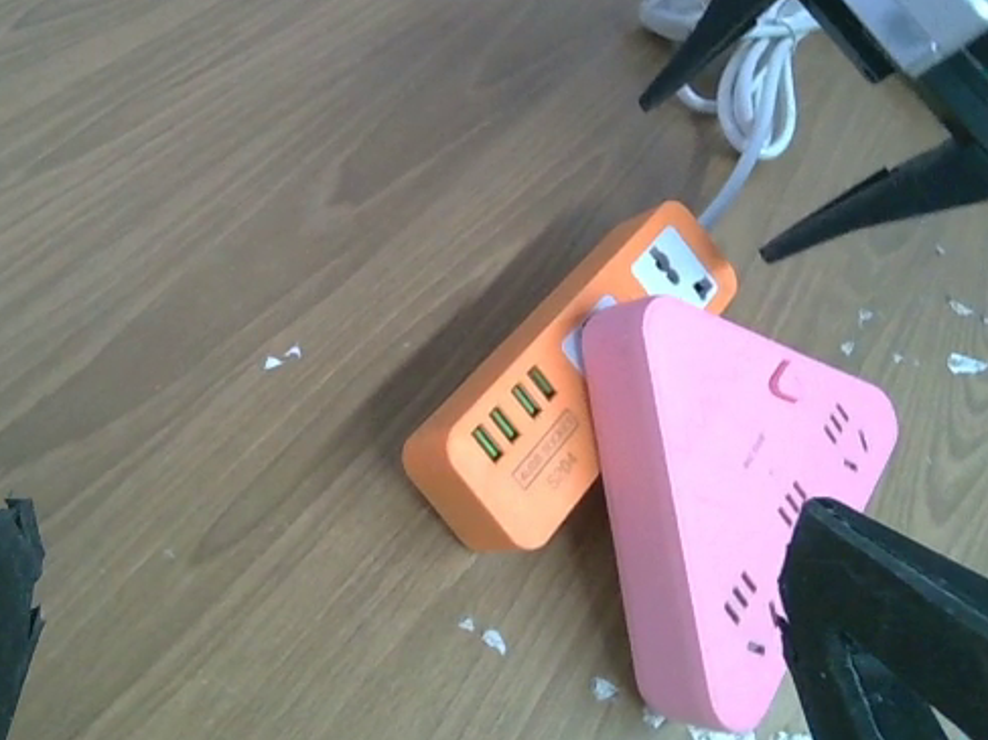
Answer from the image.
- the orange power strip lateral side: Right
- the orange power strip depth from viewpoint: 256 millimetres
